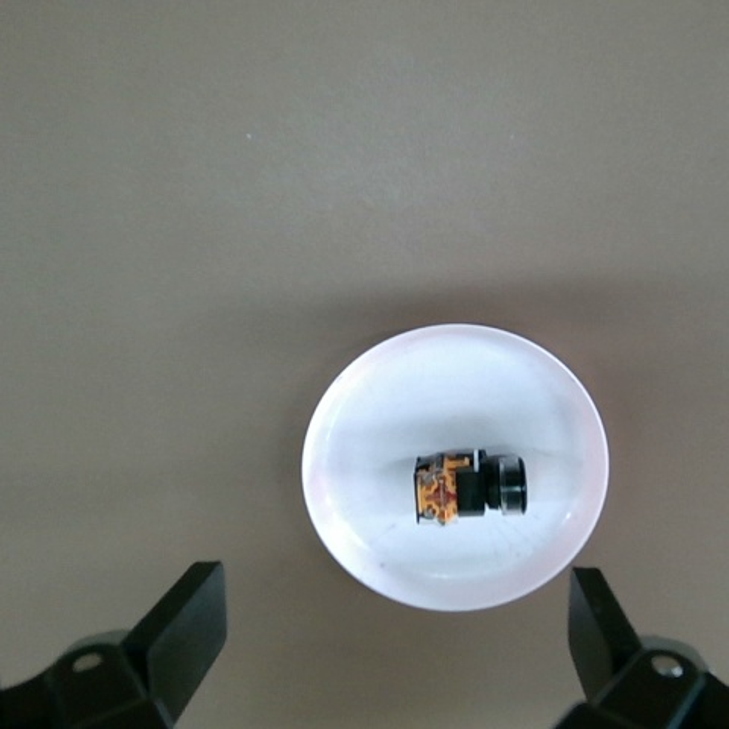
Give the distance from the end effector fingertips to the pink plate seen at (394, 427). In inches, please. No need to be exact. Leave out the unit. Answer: 8
